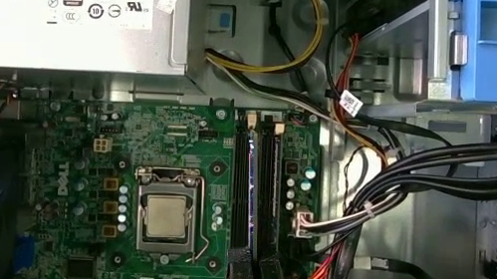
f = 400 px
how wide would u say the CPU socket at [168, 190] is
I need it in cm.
4.4 centimeters.

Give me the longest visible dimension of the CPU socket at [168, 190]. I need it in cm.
6.6 centimeters.

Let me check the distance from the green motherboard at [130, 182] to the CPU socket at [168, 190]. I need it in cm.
3.1 centimeters.

